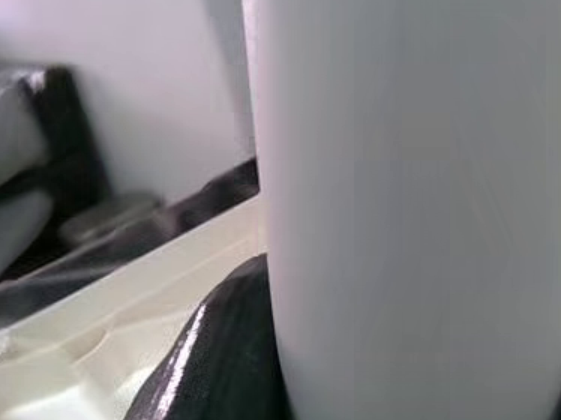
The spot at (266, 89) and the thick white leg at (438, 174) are 0.02 m apart.
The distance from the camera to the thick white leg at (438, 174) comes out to 0.05 m.
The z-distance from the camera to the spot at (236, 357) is 0.06 m.
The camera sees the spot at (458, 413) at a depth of 0.06 m.
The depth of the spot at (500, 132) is 0.05 m.
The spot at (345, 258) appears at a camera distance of 0.06 m.
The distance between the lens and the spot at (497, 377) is 0.06 m.
